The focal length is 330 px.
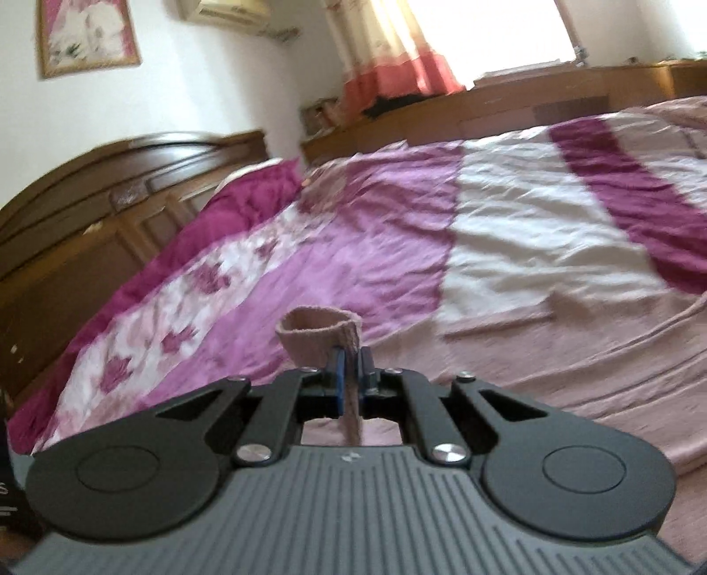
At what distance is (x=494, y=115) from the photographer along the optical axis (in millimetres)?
1869

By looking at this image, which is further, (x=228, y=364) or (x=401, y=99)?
(x=401, y=99)

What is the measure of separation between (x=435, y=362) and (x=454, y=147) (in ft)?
2.862

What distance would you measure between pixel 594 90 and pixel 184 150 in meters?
2.548

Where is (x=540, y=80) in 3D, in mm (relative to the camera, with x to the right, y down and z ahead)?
(1259, -1308, 1658)

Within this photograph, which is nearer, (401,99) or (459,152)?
(459,152)

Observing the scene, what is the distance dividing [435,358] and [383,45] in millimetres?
2496

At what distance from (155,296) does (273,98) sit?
2.064m

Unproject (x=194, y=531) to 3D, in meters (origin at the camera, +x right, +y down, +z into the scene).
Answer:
(-0.023, 0.038, 0.034)

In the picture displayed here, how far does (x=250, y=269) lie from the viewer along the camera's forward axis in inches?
34.61

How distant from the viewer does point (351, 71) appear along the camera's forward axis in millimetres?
2238

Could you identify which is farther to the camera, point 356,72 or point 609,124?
point 356,72

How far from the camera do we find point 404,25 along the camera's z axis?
1938 millimetres

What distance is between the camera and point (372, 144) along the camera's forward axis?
2243 millimetres

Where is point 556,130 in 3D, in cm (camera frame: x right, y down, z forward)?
(59.5, -42.4, 75.8)

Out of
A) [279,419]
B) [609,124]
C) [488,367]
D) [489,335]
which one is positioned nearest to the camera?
[279,419]

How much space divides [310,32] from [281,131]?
3.358ft

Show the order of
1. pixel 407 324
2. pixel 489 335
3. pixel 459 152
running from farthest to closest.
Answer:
pixel 459 152 > pixel 407 324 > pixel 489 335

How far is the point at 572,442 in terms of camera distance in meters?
0.051

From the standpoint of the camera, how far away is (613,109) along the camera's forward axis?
148.8cm

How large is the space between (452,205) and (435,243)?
166mm

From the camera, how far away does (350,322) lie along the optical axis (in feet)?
0.466

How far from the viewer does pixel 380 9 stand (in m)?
1.914
